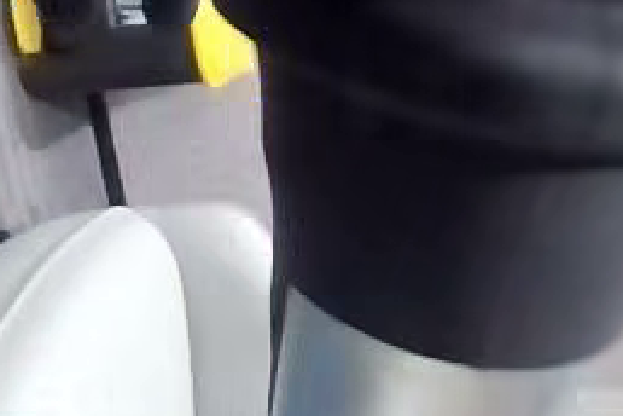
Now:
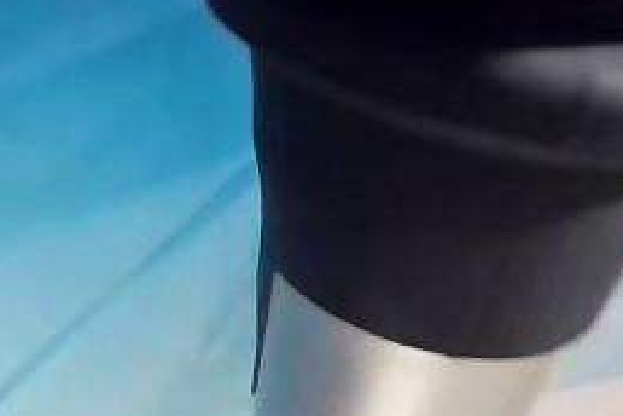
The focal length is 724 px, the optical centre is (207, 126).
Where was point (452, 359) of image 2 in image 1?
on the gripper
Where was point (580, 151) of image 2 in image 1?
on the gripper
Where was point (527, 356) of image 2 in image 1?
on the gripper
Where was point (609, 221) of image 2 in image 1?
on the gripper
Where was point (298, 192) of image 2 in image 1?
on the gripper
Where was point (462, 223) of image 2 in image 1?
on the gripper
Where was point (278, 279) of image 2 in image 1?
on the gripper
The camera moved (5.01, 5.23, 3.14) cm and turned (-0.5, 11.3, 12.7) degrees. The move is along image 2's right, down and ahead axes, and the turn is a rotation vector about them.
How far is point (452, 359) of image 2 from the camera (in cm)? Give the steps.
In image 1: it moves with the camera, so can't triangulate
Depth by eye ≈ 8.7 cm
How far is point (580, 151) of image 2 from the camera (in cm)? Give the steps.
In image 1: it moves with the camera, so can't triangulate
Depth by eye ≈ 5.7 cm
